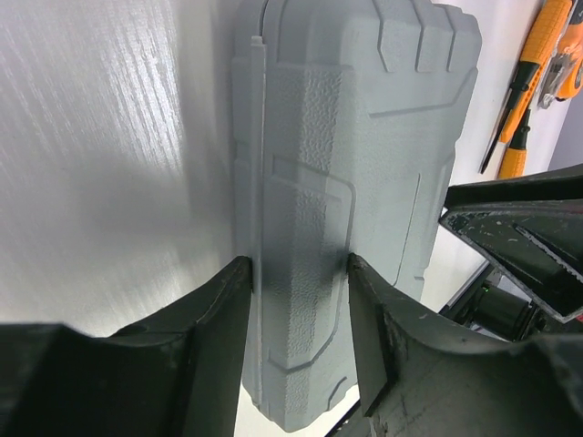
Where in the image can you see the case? 364,127
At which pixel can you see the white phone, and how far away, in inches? I don't see any white phone in this image.
